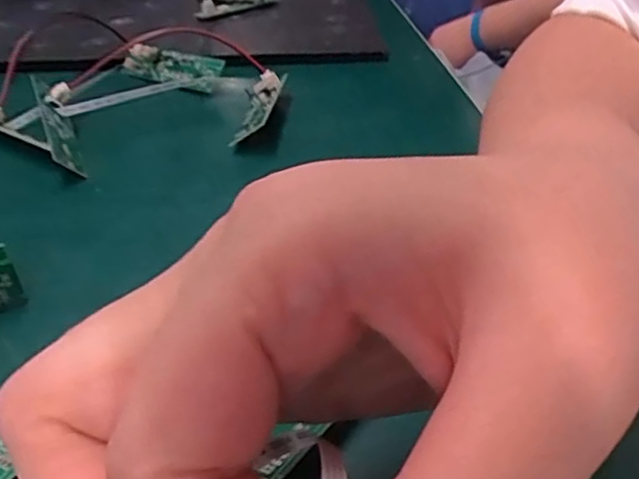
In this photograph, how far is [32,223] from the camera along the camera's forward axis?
0.278 meters

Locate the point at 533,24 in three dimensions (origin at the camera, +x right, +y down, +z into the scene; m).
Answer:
(0.249, -0.250, 0.721)

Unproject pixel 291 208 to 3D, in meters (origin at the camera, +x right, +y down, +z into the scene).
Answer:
(-0.004, -0.004, 0.090)

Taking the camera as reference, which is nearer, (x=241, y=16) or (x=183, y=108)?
(x=183, y=108)

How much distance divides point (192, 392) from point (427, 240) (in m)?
0.038

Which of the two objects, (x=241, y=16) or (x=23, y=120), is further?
(x=241, y=16)

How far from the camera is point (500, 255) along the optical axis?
90 millimetres

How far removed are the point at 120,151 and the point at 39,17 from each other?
300 millimetres

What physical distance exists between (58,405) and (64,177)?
0.739ft

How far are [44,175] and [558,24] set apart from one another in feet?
0.803

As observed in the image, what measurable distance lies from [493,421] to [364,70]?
371 mm

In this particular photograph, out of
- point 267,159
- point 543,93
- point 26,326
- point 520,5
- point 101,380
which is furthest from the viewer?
point 520,5

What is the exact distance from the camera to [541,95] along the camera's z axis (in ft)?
0.899

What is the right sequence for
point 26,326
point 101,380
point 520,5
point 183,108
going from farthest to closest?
point 520,5
point 183,108
point 26,326
point 101,380

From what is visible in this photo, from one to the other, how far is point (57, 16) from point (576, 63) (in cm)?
44.9

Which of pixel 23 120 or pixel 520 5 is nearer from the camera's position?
pixel 23 120

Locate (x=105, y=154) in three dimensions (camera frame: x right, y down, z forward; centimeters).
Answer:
(-10.4, -4.1, 32.3)

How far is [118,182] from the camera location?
303mm

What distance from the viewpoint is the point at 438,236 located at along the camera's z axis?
3.52 inches

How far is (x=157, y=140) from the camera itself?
0.340 m

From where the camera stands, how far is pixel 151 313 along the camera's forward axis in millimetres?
105

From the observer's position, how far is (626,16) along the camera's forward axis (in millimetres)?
257

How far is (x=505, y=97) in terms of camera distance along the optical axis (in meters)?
0.283
